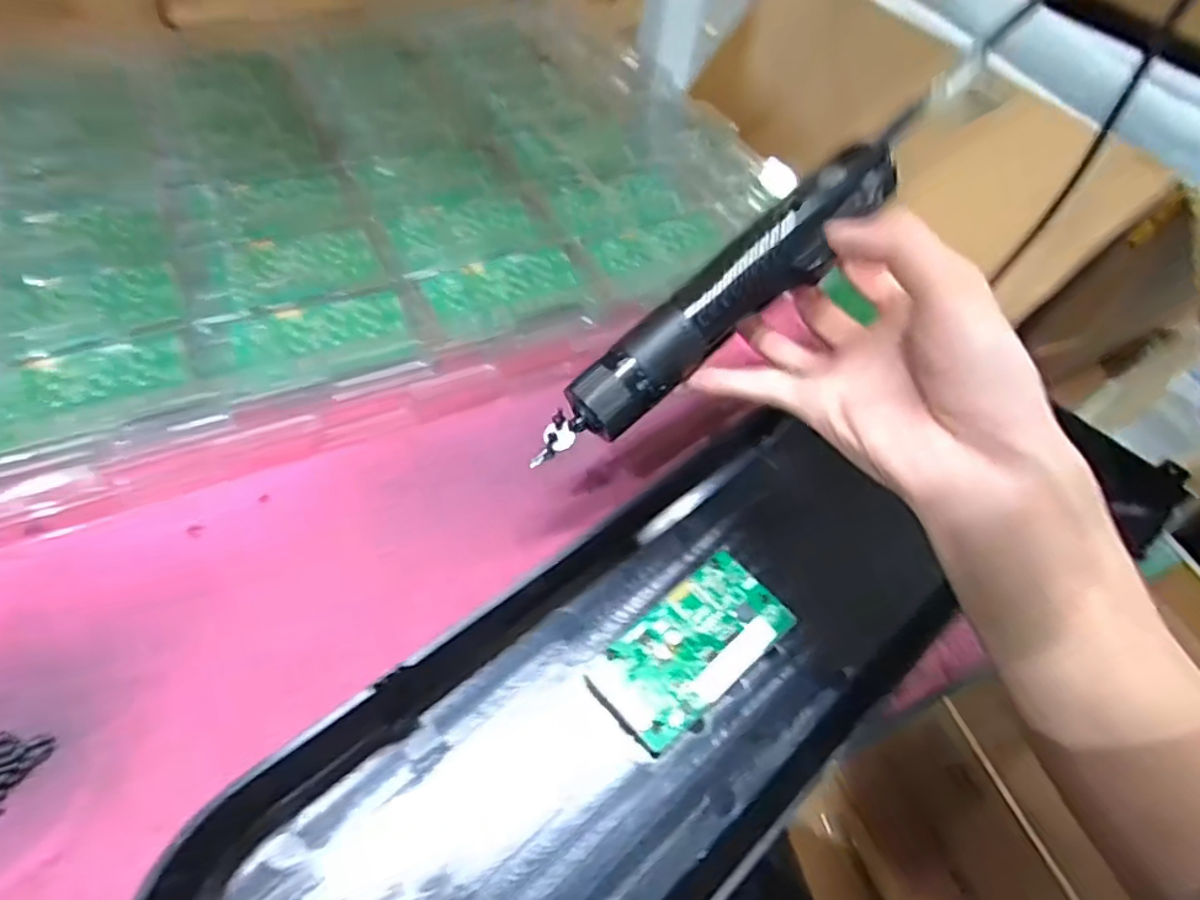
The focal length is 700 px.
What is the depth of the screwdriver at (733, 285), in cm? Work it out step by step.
Opposite edges: (532, 464), (893, 161)
Real size parallel to the image plane ≈ 22.3 cm
Apparent size = sqrt((893 - 532)^2 + (464 - 161)^2) = 471 px
Depth = focal length * real size / apparent size = 700 * 22.3 / 471 = 33.1 cm
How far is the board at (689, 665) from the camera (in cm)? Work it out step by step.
Opposite edges: (615, 718), (761, 582)
Real size parallel to the image plane ≈ 9.2 cm
Apparent size = sqrt((761 - 615)^2 + (718 - 582)^2) = 200 px
Depth = focal length * real size / apparent size = 700 * 9.2 / 200 = 32.2 cm
